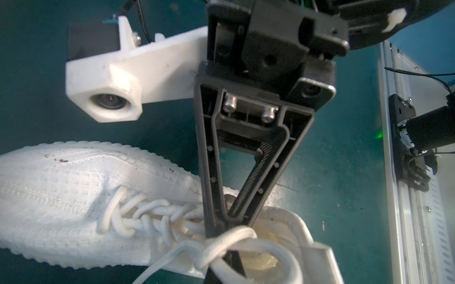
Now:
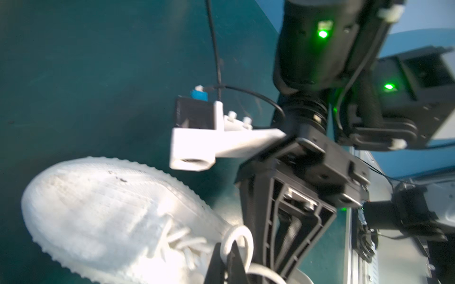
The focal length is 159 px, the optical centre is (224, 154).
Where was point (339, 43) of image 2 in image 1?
out of view
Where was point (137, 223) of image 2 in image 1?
[94, 202]
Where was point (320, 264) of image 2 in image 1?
[350, 204]
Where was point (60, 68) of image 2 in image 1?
out of view
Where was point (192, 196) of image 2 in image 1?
[157, 161]
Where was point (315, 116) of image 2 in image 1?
out of view
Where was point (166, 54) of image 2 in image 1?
[102, 19]
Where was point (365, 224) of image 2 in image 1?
[412, 146]
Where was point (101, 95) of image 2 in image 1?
[37, 84]
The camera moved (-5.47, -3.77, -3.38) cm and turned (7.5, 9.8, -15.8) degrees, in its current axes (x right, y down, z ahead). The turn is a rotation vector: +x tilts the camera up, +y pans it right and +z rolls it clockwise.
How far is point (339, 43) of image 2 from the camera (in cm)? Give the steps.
Match in image 1: out of view, so can't triangulate
Estimated depth: about 10.7 cm
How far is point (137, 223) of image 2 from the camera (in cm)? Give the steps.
Match in image 1: (94, 202)
Lens distortion: small, but non-square pixels can throw off triangulation
Estimated depth: about 13.2 cm
